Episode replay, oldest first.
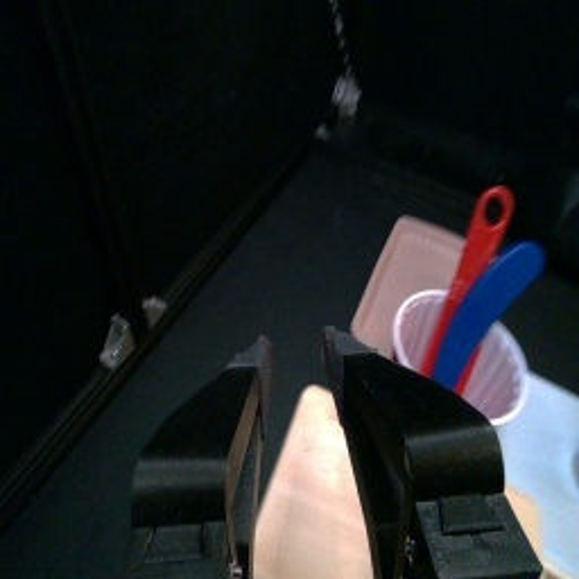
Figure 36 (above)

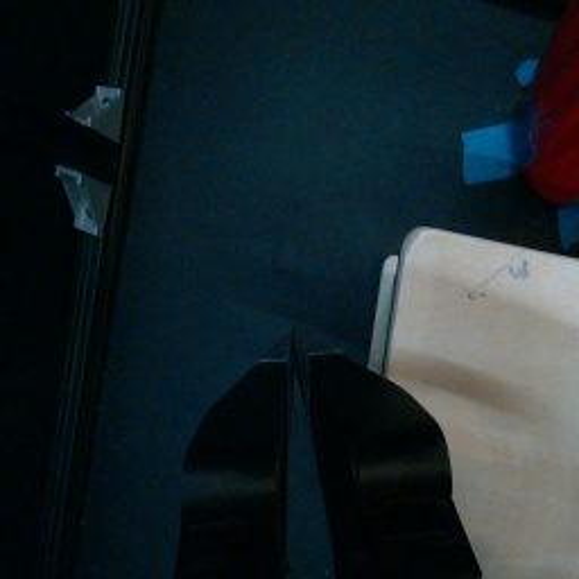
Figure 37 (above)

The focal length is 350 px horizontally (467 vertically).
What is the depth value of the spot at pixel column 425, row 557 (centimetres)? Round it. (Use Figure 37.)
Looks like 6 cm.
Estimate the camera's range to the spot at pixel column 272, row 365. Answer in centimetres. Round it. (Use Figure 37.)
Close to 11 cm.
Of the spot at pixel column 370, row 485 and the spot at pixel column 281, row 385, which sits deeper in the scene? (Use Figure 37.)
The spot at pixel column 281, row 385 is further.
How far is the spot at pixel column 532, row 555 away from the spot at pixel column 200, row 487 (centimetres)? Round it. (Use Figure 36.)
approx 6 cm
